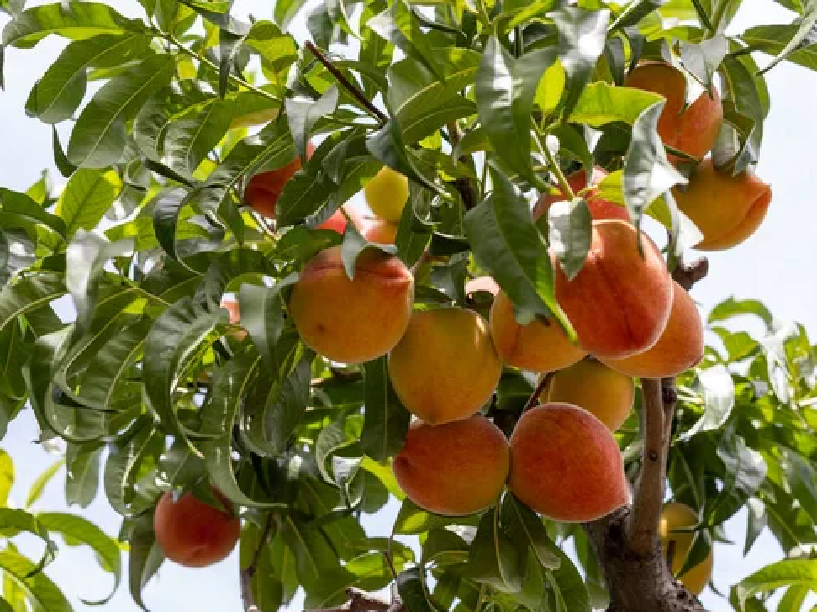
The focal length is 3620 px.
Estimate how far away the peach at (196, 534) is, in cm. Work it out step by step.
Endpoints: (153, 530), (240, 530)
Physical span ≈ 5.9 cm
Span in pixels = 240 - 153 = 87 px
Depth = focal length × physical span / span in pixels = 3620 × 5.9 / 87 = 245.5 cm
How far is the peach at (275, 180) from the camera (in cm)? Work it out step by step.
Endpoints: (310, 142), (265, 217)
Physical span ≈ 5.4 cm
Span in pixels = √((310 - 265)² + (217 - 142)²) = 87 px
Depth = focal length × physical span / span in pixels = 3620 × 5.4 / 87 = 224.7 cm
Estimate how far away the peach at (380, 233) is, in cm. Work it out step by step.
Endpoints: (364, 232), (397, 232)
Physical span ≈ 2.2 cm
Span in pixels = 397 - 364 = 33 px
Depth = focal length × physical span / span in pixels = 3620 × 2.2 / 33 = 241.3 cm
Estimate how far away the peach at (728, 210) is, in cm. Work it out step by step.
Endpoints: (673, 196), (772, 196)
Physical span ≈ 5.9 cm
Span in pixels = 772 - 673 = 99 px
Depth = focal length × physical span / span in pixels = 3620 × 5.9 / 99 = 215.7 cm
